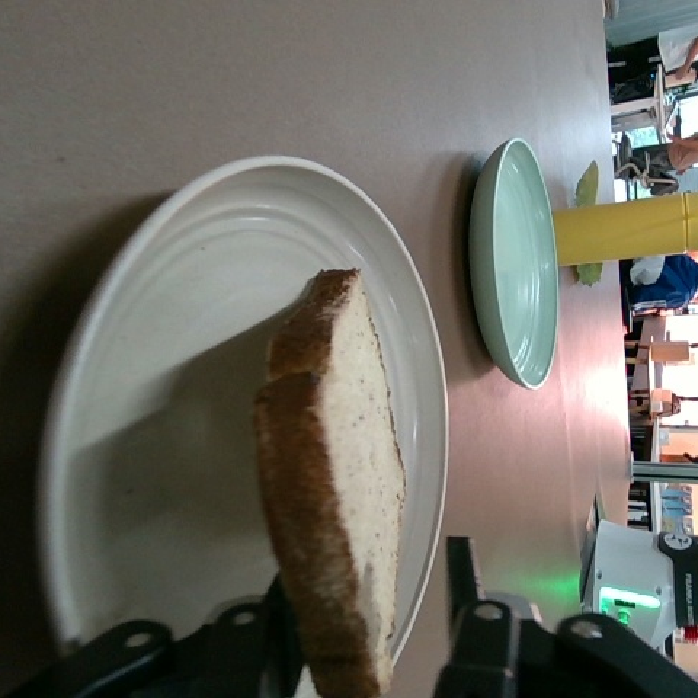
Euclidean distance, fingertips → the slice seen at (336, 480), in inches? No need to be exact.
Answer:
3
